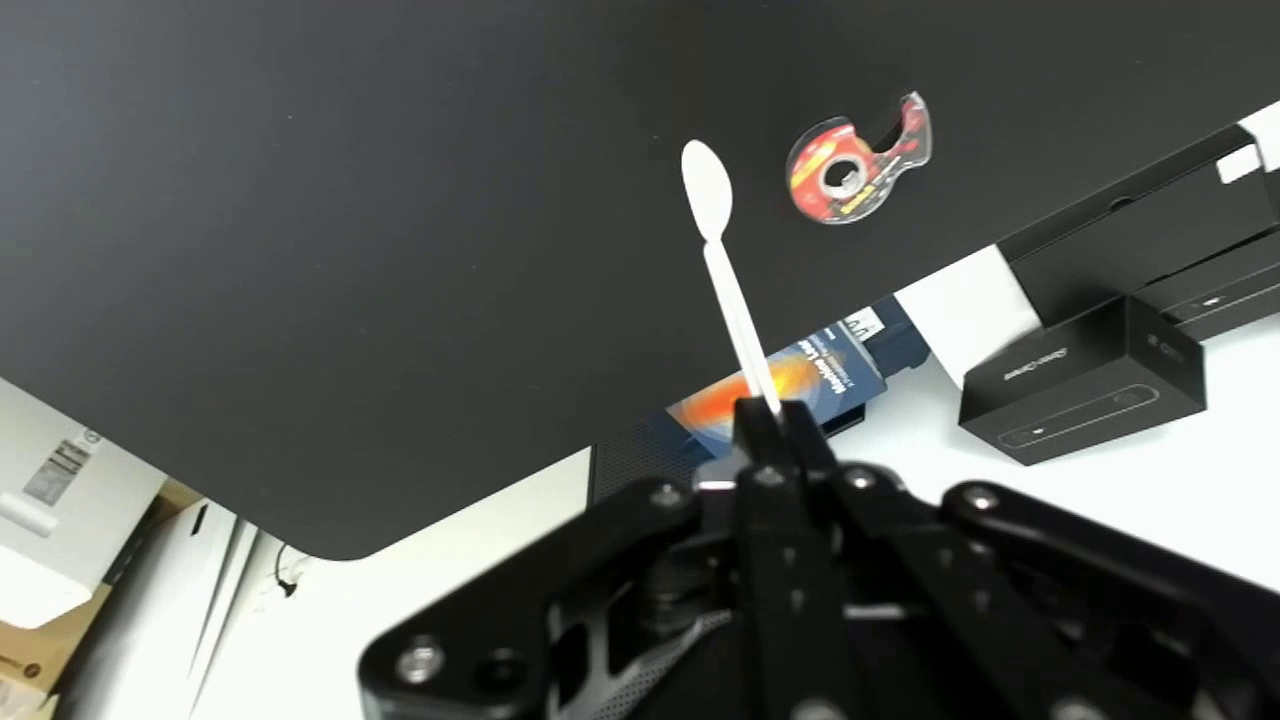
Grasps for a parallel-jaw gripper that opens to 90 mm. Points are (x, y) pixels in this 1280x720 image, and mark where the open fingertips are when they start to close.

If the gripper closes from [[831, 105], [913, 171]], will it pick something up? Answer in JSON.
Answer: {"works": true}

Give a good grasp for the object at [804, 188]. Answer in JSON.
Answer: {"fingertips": [[819, 228], [873, 103]]}

